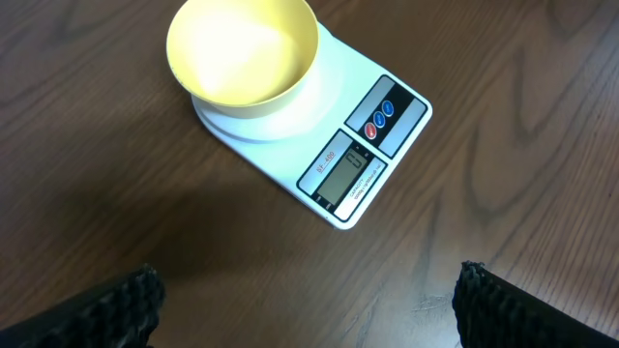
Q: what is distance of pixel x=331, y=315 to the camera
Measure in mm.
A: 260 mm.
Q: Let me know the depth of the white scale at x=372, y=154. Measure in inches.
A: 11.2 in.
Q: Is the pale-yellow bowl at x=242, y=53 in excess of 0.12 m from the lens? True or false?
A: True.
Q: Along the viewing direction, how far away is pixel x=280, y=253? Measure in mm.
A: 274 mm.
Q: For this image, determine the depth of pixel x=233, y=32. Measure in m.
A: 0.289 m.
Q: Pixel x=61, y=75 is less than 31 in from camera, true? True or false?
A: True.
